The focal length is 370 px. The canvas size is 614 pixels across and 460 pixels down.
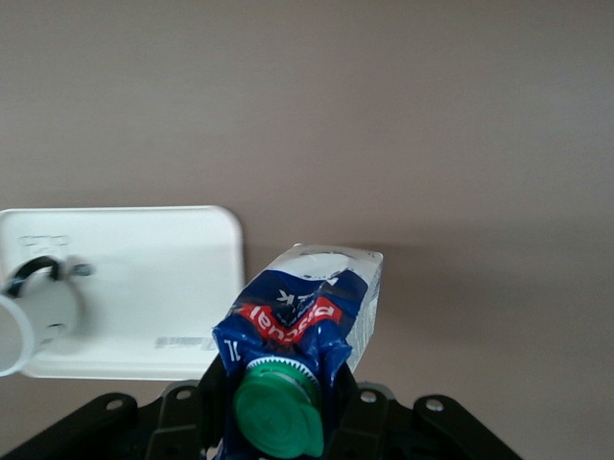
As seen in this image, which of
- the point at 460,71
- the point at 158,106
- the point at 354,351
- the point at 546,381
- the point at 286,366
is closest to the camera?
the point at 286,366

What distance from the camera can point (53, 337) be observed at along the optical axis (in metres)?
0.420

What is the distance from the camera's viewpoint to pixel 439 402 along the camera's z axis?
11.0cm

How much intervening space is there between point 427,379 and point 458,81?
35.0cm

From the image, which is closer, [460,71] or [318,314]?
[318,314]

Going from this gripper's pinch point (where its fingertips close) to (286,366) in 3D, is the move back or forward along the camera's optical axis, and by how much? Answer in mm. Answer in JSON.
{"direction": "back", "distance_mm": 43}

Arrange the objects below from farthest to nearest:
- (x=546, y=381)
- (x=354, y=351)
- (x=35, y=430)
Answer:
(x=35, y=430)
(x=546, y=381)
(x=354, y=351)

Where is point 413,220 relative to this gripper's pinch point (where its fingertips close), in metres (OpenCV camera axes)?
(0.129, -0.072, 0.260)

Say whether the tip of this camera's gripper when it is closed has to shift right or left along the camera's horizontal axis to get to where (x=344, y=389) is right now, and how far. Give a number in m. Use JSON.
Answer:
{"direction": "right", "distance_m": 0.022}

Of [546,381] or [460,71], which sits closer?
[460,71]

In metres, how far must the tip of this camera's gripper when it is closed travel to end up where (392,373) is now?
0.337

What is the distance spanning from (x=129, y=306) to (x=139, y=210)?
0.404 feet

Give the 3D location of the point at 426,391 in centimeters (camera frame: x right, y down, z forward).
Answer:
(14.6, 20.0, 46.0)

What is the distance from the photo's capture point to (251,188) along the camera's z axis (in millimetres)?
428

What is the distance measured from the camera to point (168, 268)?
449 mm

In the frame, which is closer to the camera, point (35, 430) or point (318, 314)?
point (318, 314)

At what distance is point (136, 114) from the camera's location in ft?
1.382

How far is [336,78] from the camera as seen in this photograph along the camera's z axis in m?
0.401

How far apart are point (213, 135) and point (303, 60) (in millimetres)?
129

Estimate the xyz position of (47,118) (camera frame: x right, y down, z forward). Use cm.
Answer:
(-30.5, -13.2, 42.8)

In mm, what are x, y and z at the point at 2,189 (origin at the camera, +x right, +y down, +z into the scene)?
(-373, -51, 447)

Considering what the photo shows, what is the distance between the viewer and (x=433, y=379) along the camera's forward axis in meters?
0.457

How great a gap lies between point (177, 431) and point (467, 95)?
16.29 inches

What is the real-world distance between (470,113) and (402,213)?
0.423 ft

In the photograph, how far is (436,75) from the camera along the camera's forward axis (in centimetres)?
39.4

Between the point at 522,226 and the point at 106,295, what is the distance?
50.5 cm

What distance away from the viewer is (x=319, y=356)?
127mm
